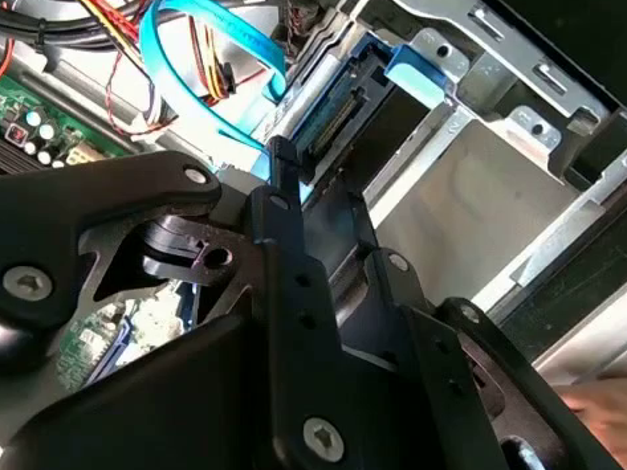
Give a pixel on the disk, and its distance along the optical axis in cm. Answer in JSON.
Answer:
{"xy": [357, 105], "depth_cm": 15.3}

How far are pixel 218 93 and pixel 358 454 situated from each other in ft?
0.678

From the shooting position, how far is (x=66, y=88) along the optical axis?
284mm

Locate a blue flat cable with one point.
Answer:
(232, 27)

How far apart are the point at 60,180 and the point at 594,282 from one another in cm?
14.4

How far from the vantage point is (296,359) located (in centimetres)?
7.6

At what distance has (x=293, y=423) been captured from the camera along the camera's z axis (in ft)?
0.215

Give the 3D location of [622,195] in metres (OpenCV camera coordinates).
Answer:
(0.085, -0.011, 0.150)

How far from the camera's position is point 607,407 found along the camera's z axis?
390 millimetres

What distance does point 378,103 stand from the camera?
15.2 centimetres

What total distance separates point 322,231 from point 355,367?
0.063 m

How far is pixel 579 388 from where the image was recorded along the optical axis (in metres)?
0.402

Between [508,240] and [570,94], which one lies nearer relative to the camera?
[570,94]

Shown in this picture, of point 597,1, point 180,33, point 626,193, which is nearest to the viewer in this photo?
point 597,1

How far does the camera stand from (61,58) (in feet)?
0.914

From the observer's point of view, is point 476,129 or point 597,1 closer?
point 597,1

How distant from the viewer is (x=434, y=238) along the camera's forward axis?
258mm

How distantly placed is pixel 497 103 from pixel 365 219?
53 mm

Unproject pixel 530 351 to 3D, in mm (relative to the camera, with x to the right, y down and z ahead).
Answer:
(66, 36, 167)
